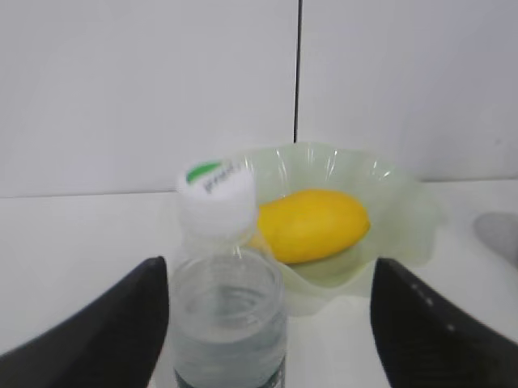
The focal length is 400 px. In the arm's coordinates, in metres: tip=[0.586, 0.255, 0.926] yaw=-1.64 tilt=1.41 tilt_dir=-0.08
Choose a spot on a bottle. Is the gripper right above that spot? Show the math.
Bottle: pixel (227, 316)
Spot straight below the gripper: below the picture
Offset right in the picture ≈ -0.014 m
Offset up in the picture ≈ 0.029 m
Picture right, in the arm's axes = (cos(yaw), sin(yaw)) = (cos(-1.64), sin(-1.64)) = (-0.069, -0.998)
Picture up, in the arm's axes = (-sin(yaw), cos(yaw)) = (0.998, -0.069)
Move = offset right * picture right + offset up * picture up = -0.014 * (-0.069, -0.998) + 0.029 * (0.998, -0.069) = (0.030, 0.012) m
New position = tip + move = (0.586, 0.255) + (0.030, 0.012) = (0.616, 0.267) m
Distance to move = sqrt(0.030^2 + 0.012^2) = 0.032 m
Lined up (within 0.02 m)? 0.032 >= 0.02, so no
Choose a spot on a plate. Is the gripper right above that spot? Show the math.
Plate: pixel (388, 182)
Spot straight below the gripper: below the picture
Offset right in the picture ≈ 0.128 m
Offset up in the picture ≈ 0.249 m
Picture right, in the arm's axes = (cos(yaw), sin(yaw)) = (cos(-1.64), sin(-1.64)) = (-0.069, -0.998)
Picture up, in the arm's axes = (-sin(yaw), cos(yaw)) = (0.998, -0.069)
Move = offset right * picture right + offset up * picture up = 0.128 * (-0.069, -0.998) + 0.249 * (0.998, -0.069) = (0.240, -0.145) m
New position = tip + move = (0.586, 0.255) + (0.240, -0.145) = (0.826, 0.110) m
Distance to move = sqrt(0.240^2 + (-0.145)^2) = 0.280 m
Lined up (within 0.02 m)? 0.280 >= 0.02, so no
